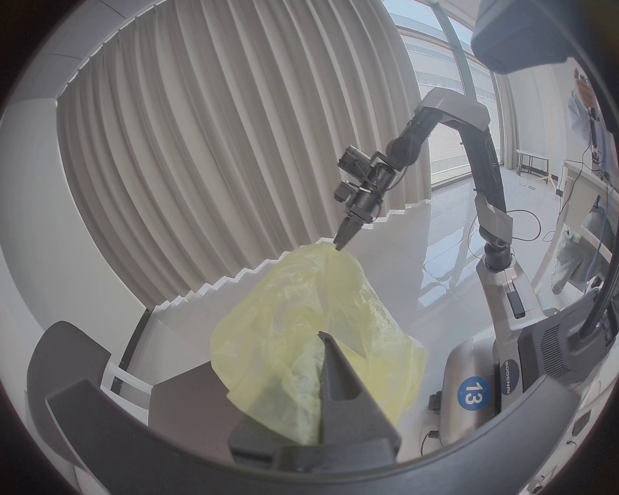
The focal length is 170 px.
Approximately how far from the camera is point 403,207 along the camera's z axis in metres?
1.602

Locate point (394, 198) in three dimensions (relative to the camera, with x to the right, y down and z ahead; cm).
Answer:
(87.0, -49.9, 157.5)

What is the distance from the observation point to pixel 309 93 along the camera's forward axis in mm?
966

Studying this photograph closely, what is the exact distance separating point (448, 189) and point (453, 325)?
196.5 cm

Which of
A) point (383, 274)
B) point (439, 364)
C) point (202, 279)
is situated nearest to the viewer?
point (439, 364)

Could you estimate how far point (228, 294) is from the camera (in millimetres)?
1341

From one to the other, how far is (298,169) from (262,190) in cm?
33.0

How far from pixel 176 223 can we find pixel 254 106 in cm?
110.7

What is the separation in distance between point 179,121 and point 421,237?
6.660ft

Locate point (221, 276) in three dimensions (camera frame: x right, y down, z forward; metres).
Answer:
(-0.886, 0.294, 1.529)

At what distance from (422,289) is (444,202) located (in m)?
1.306

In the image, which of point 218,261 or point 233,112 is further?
point 218,261

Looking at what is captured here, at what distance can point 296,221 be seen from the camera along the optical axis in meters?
1.429

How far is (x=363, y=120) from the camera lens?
112.8cm

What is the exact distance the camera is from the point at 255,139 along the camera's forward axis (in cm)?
104.5

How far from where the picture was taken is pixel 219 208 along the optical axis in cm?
118.1

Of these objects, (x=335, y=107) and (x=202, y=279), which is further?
(x=202, y=279)

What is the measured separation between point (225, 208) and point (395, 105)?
68.97 inches

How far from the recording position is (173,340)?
39.91 inches

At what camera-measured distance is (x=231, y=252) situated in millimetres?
1436

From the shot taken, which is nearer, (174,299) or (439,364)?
(439,364)

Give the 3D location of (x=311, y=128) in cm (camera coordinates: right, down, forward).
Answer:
(1.0, -91.3, 112.0)

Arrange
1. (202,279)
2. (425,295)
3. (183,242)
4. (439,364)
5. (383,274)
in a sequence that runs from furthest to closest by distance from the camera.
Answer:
(202,279)
(183,242)
(383,274)
(425,295)
(439,364)
